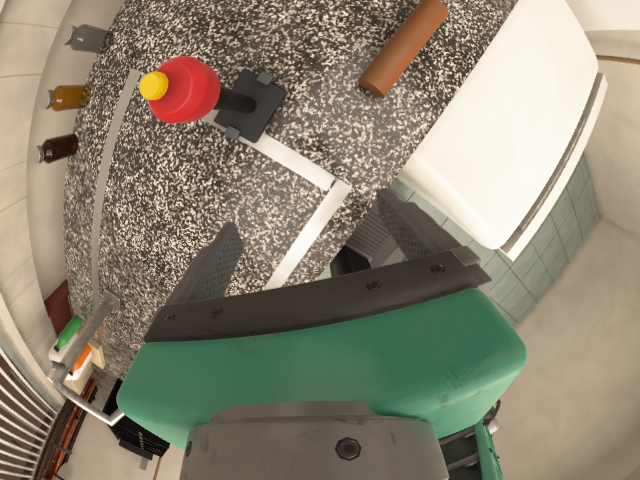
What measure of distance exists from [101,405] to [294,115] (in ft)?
9.147

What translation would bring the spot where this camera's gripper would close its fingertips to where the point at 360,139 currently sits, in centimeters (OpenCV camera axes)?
(8.6, -17.3, 24.0)

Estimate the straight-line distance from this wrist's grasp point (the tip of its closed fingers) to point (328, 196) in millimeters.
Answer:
300

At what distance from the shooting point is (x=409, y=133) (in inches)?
16.54

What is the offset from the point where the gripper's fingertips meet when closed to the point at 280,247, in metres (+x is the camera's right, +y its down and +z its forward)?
(-0.076, 0.032, 0.338)

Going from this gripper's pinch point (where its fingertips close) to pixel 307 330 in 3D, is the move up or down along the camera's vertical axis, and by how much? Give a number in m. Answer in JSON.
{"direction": "down", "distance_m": 0.039}

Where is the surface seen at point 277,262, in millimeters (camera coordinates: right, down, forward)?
(-96, 51, 540)

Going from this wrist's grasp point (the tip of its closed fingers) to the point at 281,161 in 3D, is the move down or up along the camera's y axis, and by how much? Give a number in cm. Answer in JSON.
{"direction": "up", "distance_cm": 13.2}

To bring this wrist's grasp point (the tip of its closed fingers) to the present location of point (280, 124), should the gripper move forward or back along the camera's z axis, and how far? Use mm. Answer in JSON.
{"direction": "forward", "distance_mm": 221}

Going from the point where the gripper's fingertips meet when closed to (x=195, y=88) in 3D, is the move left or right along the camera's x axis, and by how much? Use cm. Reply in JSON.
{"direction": "left", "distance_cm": 7.9}

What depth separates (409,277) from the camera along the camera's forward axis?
2.67 inches

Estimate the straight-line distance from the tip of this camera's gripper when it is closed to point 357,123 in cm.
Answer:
31.2

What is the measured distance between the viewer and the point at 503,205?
55.7cm

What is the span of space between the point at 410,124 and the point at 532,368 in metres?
3.150

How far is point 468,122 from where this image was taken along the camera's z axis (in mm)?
455

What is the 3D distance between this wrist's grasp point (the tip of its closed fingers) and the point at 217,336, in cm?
13.2

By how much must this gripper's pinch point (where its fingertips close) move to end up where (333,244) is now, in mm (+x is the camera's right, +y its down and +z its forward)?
(39, 26, 340)

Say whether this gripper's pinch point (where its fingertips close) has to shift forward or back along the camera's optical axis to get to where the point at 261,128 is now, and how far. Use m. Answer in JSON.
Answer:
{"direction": "forward", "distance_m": 0.195}

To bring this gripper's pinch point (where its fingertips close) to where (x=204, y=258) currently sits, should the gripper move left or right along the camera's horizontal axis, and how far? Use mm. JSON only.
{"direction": "left", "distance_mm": 59}

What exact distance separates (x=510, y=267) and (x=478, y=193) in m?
1.884
